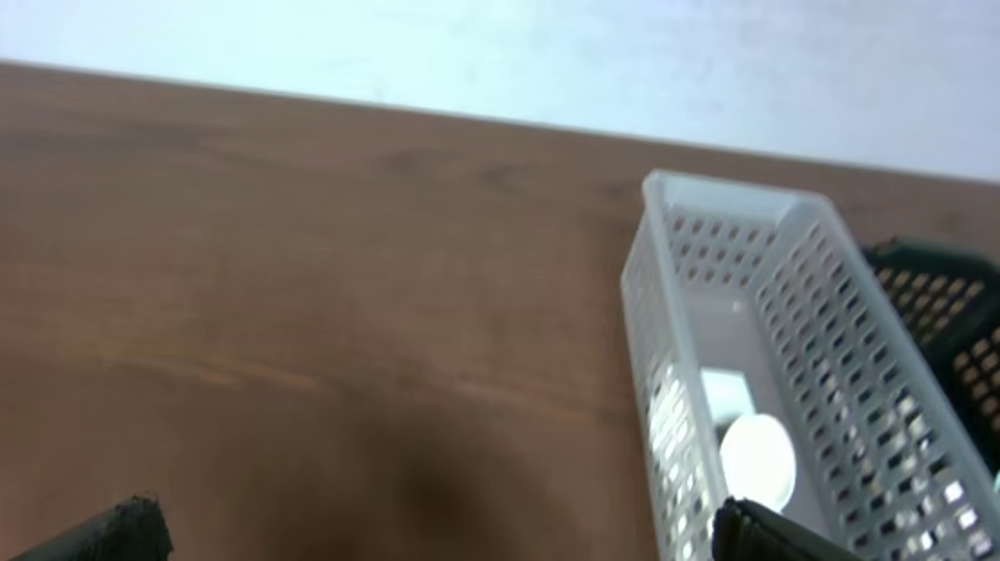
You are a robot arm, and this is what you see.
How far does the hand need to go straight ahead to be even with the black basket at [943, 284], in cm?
28.2

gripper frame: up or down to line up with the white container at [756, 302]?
down

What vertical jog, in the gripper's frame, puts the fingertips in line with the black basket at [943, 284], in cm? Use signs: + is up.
-7.1

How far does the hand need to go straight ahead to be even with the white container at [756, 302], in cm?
32.9

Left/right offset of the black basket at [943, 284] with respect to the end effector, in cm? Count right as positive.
+33.4

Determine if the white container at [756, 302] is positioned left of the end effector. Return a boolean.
False

